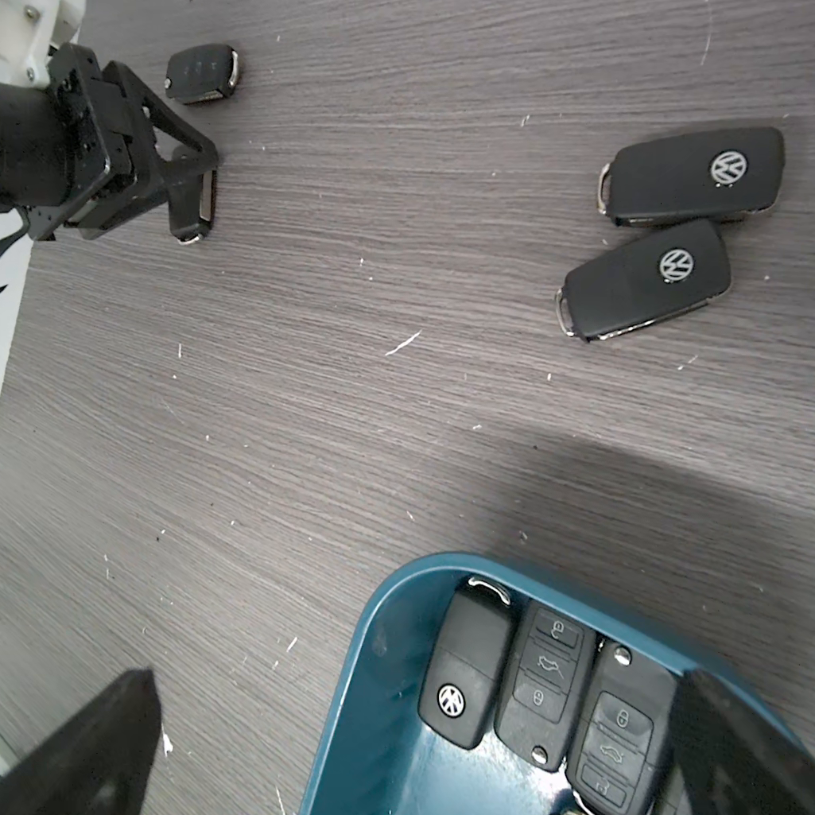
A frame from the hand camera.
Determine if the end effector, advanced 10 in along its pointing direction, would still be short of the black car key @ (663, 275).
Nope
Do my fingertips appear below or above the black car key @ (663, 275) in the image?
Below
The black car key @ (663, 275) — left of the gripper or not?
Nope
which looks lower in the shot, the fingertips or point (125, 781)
Point (125, 781)
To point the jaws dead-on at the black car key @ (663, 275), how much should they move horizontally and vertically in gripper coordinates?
3.7 in to the right, 1.1 in up
